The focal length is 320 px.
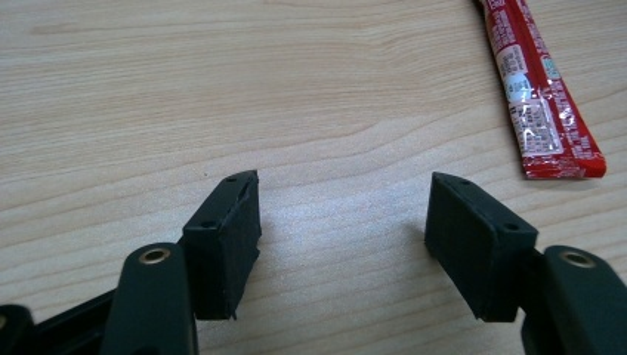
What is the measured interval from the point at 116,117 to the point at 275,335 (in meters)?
0.109

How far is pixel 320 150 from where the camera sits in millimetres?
128

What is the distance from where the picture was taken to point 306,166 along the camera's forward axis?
0.124 metres

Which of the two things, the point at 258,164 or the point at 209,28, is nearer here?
the point at 258,164

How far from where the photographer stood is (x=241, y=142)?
0.129 metres

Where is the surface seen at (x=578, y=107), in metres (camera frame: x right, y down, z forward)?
(0.117, -0.031, 0.140)

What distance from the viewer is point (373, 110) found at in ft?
0.453

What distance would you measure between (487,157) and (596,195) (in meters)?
0.040

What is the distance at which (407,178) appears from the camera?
12.2 centimetres

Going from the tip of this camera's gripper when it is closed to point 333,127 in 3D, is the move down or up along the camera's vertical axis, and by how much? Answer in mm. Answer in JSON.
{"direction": "up", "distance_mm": 28}

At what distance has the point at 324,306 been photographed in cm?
9.9

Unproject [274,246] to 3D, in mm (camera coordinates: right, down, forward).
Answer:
(-13, 23, 108)

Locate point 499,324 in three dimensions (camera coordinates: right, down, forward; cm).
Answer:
(5.6, 4.5, 9.7)

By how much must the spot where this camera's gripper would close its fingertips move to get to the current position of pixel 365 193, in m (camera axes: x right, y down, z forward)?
(0.010, -0.002, 0.005)

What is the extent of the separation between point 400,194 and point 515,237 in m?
0.056

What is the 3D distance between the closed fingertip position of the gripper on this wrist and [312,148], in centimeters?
2.6

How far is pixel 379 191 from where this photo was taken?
11.9 cm

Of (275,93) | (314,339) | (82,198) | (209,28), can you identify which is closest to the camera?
(314,339)

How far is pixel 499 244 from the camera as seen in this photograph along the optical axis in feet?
0.213

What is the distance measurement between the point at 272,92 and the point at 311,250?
7.3 centimetres

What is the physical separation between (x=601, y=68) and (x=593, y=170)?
0.071m

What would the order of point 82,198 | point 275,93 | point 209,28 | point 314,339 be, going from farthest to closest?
point 209,28 > point 275,93 > point 82,198 > point 314,339

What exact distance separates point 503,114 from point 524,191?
0.037 m

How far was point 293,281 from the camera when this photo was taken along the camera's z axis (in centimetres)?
10.3

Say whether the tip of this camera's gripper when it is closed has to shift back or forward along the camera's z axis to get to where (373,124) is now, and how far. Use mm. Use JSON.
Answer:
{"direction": "forward", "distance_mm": 21}

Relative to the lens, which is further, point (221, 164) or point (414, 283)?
point (221, 164)

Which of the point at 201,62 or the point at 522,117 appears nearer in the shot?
the point at 522,117
